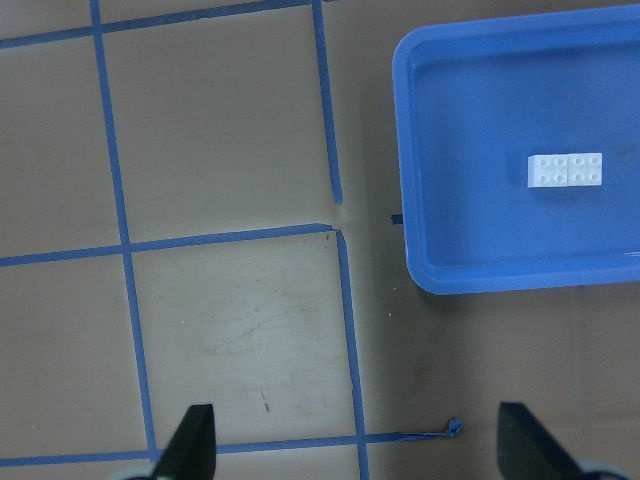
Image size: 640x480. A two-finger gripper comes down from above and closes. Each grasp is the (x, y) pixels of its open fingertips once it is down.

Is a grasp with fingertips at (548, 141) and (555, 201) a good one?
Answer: Yes

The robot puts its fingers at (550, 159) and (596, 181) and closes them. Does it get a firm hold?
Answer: No

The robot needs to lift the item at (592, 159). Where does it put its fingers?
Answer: [[559, 196], [560, 145]]

